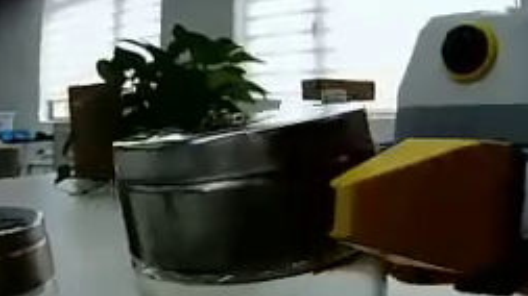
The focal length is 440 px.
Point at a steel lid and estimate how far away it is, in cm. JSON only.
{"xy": [314, 140], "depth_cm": 7.4}
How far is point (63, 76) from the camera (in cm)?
358.5
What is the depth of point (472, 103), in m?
0.169
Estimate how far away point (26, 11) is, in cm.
380.3
